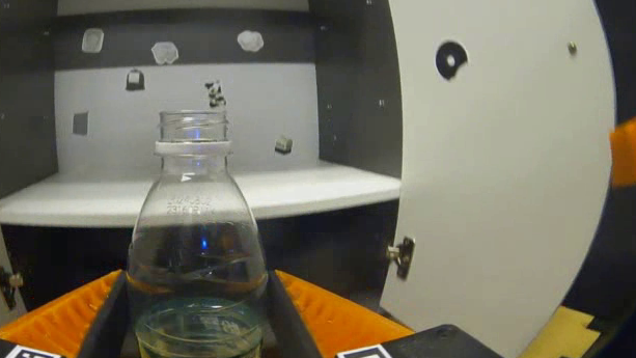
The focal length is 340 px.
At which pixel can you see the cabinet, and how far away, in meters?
(314, 191), 0.396 meters

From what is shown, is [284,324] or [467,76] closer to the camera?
[284,324]

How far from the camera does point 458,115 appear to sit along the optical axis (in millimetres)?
309

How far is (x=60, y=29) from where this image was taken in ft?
1.27

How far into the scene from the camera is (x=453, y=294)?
321 millimetres

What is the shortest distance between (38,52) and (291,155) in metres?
0.50

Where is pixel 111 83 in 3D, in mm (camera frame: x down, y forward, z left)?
(-182, 460, 344)

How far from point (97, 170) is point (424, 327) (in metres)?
0.58

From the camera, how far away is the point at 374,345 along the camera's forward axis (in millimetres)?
97

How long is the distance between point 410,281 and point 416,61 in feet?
0.94

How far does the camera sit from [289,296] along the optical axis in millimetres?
129

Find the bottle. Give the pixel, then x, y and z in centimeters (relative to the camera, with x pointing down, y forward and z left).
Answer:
(197, 270), at (3.8, 10.9, 4.0)

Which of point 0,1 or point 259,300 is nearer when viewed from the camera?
point 259,300

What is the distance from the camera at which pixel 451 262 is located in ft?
1.08

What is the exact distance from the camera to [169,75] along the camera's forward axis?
1.653 ft

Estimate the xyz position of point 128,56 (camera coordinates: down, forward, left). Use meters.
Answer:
(-0.238, 0.461, 0.315)

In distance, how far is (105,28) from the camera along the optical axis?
0.43m

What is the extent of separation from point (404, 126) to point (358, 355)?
345 millimetres

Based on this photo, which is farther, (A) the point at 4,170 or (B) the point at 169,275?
(A) the point at 4,170
